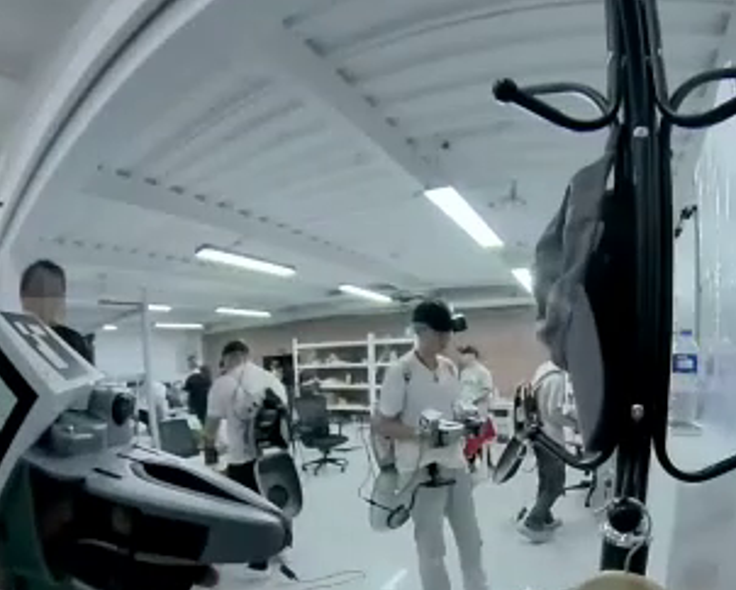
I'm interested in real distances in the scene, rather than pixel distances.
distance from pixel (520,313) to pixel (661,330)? 3.92 metres
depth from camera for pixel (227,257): 3.89 metres
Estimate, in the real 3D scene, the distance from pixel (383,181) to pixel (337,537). 2.84 metres
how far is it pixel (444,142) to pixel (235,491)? 2.56 metres
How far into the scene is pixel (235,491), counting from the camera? 0.21 metres
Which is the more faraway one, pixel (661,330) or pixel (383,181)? pixel (383,181)
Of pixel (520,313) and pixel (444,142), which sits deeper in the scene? pixel (520,313)
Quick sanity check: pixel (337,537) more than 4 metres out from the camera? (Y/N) N
